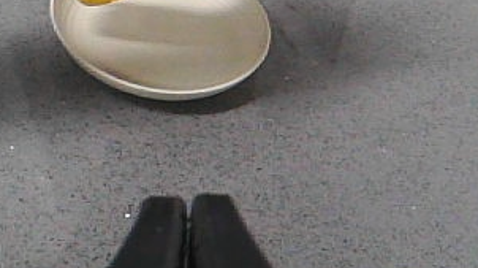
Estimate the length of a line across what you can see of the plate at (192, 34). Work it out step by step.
True size ≈ 18.3 cm
Opposite edges: (60, 41), (269, 31)
Apparent size = √((269 - 60)² + (41 - 31)²) = 209 px
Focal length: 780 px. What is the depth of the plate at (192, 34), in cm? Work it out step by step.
Depth = focal length · true size / apparent size = 780 · 18.3 / 209 = 68.3 cm
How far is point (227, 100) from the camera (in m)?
0.655
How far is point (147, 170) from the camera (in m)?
0.584
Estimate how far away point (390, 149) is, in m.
0.649
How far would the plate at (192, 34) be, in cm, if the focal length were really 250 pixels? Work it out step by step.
Depth = focal length · true size / apparent size = 250 · 18.3 / 209 = 21.9 cm
